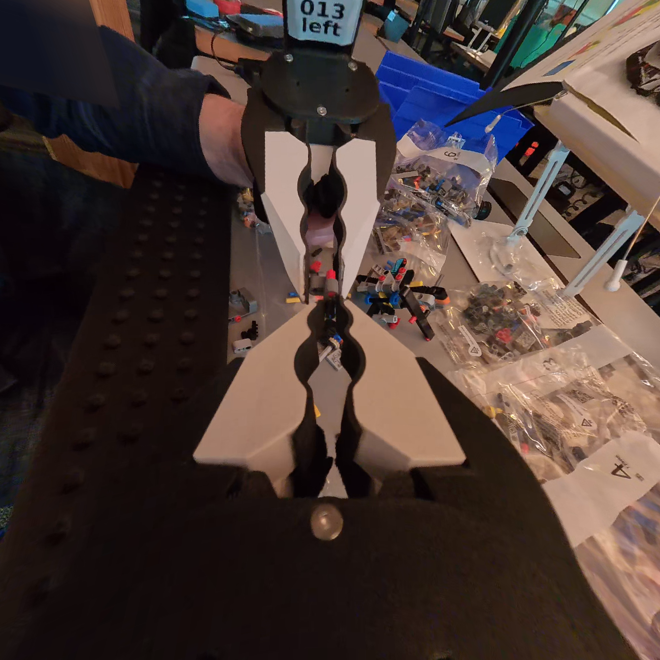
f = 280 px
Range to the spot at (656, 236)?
The depth of the spot at (656, 236) is 1.481m.
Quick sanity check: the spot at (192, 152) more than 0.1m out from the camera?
Yes
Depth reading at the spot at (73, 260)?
The picture puts the spot at (73, 260) at a depth of 0.363m.
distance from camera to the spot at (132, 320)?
The spot at (132, 320) has a depth from the camera of 0.204m.
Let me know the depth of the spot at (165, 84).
Seen from the camera, the spot at (165, 84) lies at a depth of 0.249m.
